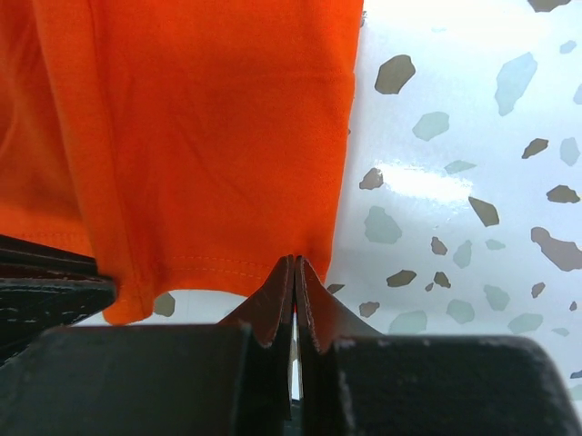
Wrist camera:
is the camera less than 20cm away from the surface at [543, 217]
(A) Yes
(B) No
A
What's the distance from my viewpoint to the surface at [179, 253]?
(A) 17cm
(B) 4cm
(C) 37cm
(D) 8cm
A
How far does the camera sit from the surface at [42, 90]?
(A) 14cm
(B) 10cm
A
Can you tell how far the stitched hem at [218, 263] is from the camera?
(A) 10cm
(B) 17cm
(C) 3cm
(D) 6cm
B
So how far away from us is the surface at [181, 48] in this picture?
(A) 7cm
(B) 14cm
B
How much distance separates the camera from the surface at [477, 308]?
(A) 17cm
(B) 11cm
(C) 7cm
A
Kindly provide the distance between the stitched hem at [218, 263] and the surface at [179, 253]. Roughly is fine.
2cm
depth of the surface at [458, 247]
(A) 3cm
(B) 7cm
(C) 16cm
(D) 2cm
C
